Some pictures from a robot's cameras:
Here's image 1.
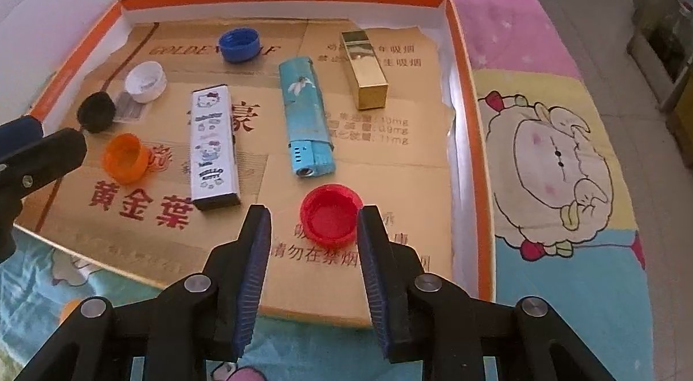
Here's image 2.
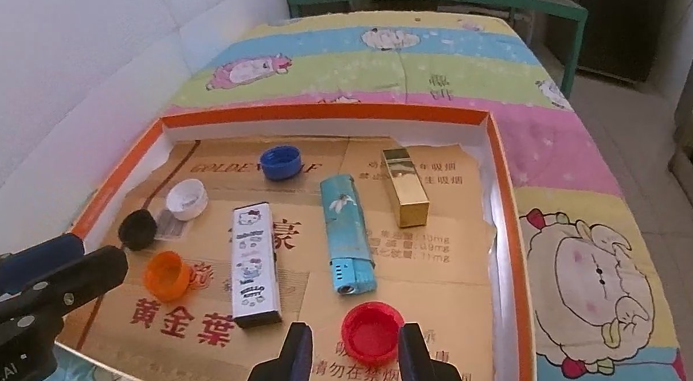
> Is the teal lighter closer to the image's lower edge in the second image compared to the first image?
Yes
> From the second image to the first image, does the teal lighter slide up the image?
Yes
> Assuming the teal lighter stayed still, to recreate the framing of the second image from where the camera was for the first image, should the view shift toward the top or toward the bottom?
Toward the top
